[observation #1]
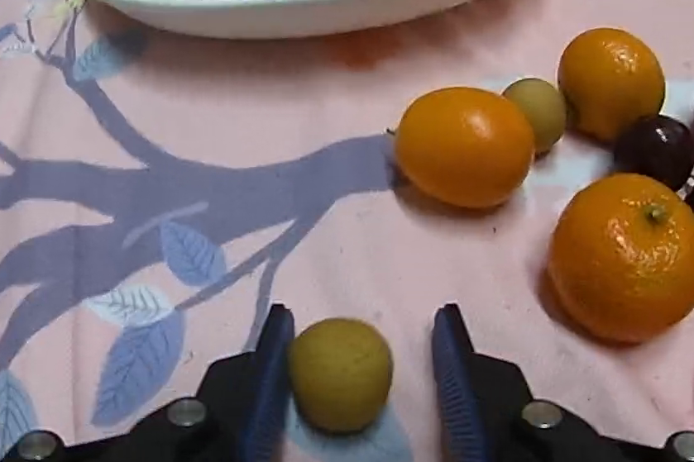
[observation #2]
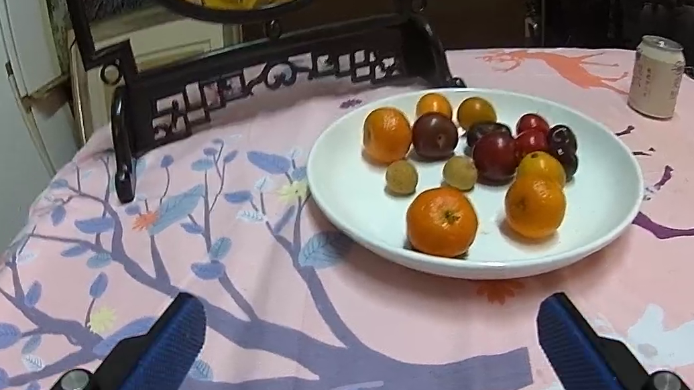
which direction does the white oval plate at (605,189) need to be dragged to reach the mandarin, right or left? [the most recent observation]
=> Left
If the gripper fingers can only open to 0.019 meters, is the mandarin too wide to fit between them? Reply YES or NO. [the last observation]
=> YES
